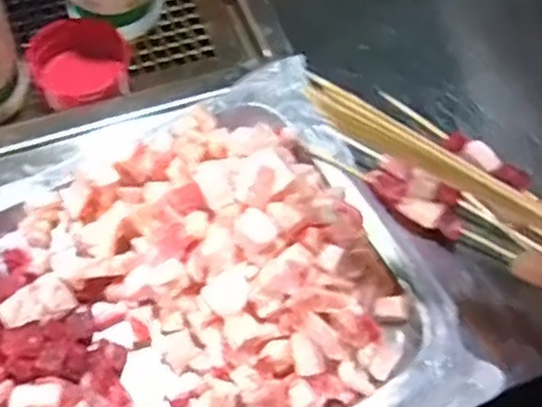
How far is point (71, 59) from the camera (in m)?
0.48
